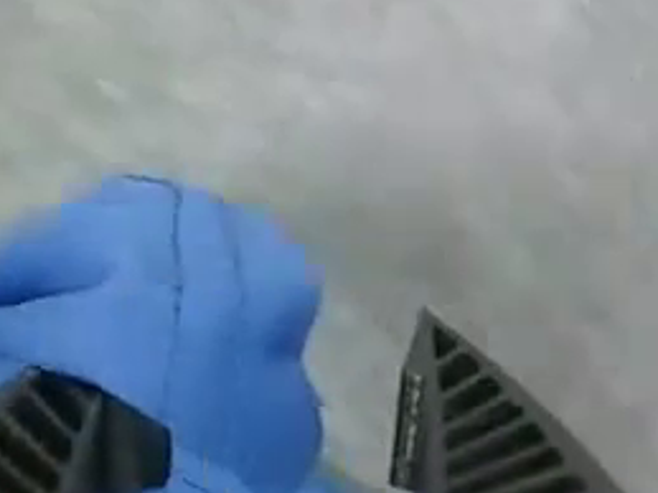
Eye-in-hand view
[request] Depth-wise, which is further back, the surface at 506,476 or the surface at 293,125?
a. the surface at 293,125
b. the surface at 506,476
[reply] a.
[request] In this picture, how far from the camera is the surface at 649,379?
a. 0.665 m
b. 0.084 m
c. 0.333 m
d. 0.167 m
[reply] c.
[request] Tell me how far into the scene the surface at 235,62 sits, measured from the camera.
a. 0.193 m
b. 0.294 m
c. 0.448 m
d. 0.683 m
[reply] b.
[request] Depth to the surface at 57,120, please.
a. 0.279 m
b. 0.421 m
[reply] a.
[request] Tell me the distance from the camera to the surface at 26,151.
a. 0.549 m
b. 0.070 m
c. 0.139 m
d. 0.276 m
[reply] d.
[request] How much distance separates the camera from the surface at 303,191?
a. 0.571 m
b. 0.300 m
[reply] b.
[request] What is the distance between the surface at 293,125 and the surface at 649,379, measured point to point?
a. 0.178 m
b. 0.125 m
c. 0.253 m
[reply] b.
